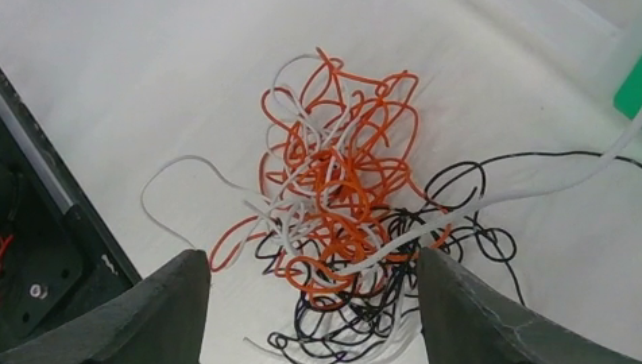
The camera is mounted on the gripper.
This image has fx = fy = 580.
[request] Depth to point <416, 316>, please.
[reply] Looking through the camera, point <416, 316> is about 289 mm away.
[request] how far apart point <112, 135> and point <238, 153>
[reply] A straight line from point <112, 135> to point <238, 153> would be 103 mm long.
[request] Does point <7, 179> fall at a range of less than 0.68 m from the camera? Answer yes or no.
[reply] Yes.
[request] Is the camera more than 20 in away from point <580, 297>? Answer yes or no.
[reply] No.
